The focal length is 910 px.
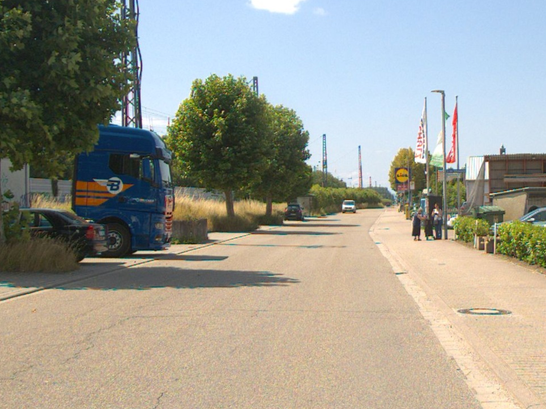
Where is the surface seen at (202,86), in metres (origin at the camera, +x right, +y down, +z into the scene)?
(-4.20, -6.81, 55.81)

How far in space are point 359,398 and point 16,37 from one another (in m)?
14.4

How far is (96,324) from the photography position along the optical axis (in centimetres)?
1213

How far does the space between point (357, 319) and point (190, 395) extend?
5.30 m

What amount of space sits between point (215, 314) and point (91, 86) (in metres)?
10.5

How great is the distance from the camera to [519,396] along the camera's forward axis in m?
7.31

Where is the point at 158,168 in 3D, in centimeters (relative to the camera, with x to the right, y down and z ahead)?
(-339, -102, 2774)

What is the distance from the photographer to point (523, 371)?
823cm

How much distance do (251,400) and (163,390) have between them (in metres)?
0.83

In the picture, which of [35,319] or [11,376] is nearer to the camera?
[11,376]

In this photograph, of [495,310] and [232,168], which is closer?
[495,310]

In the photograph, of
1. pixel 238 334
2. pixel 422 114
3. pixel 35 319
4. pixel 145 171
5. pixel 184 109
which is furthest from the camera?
pixel 422 114

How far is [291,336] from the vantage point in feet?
35.9

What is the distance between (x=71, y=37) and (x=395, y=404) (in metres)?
14.6

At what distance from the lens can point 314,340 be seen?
10698mm

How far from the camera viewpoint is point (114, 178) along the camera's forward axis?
27723mm

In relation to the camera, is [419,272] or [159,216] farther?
[159,216]

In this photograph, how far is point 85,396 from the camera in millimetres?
7675

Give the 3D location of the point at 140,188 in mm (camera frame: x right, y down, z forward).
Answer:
(-3923, -472, 27703)

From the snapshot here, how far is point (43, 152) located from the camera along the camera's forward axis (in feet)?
76.1

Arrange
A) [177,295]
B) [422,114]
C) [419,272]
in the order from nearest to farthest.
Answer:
[177,295] → [419,272] → [422,114]

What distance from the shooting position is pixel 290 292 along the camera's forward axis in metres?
16.6

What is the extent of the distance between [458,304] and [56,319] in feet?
19.4
